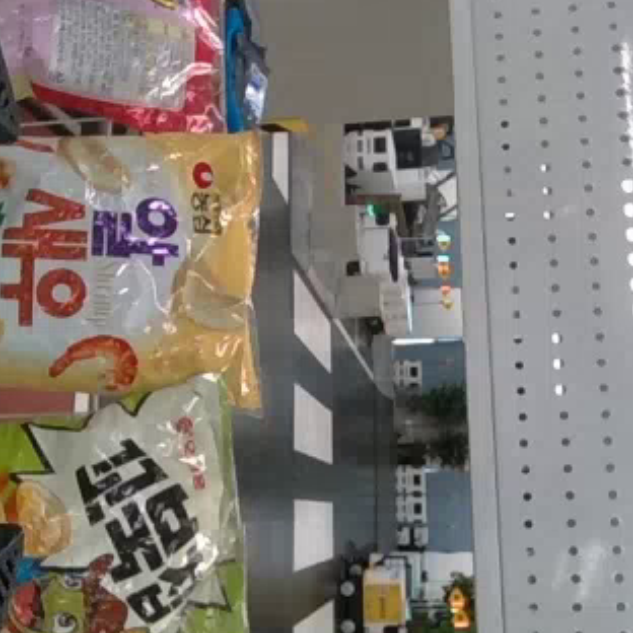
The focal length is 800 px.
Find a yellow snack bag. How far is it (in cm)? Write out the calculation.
Pixel: (72, 264)
Edges: (67, 390), (75, 139)
Span in pixels = sqrt((75 - 67)**2 + (390 - 139)**2) = 251 px
Physical span ~ 15.3 cm
Depth = focal length * physical span / span in pixels = 800 * 15.3 / 251 = 48.8 cm
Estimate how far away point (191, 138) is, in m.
0.51
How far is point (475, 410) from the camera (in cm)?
49.1
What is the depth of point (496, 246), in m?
0.51
